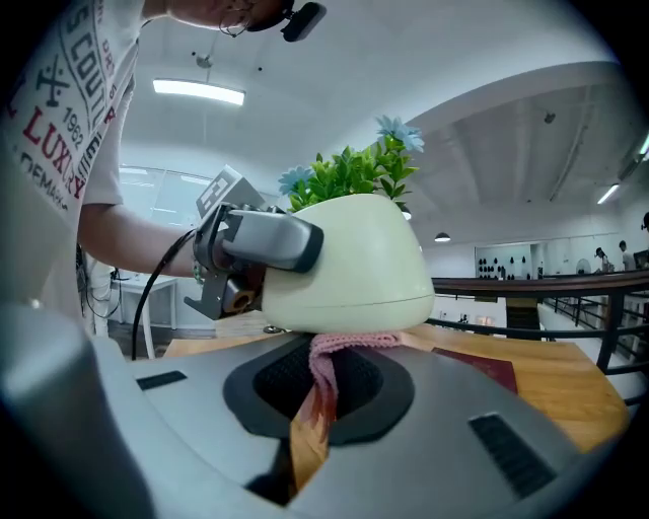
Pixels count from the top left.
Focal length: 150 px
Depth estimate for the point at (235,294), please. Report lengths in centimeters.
12.4 cm
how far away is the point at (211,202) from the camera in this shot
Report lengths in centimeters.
13.2 cm
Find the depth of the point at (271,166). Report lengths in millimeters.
2496 mm
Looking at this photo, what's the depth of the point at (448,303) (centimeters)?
446.8 cm
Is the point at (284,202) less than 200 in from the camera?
Yes
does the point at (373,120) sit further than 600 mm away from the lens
Yes
